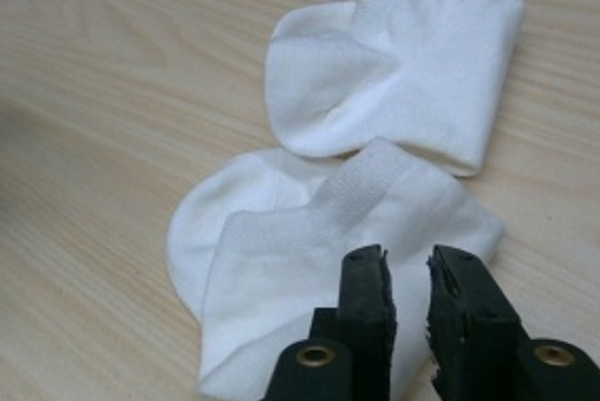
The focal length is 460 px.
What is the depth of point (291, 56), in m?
0.16
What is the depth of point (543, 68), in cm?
18.7
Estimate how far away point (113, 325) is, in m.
0.15
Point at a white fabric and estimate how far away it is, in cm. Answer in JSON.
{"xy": [386, 68], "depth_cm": 17.1}
